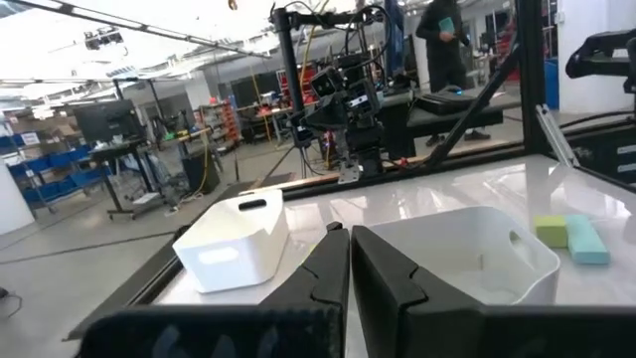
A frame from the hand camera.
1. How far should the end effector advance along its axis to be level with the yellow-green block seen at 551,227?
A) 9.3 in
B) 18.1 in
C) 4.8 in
A
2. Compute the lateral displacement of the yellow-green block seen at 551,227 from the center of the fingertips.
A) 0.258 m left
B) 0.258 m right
B
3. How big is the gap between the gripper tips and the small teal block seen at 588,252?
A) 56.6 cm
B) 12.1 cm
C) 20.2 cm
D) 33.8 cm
D
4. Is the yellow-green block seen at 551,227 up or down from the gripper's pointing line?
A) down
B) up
A
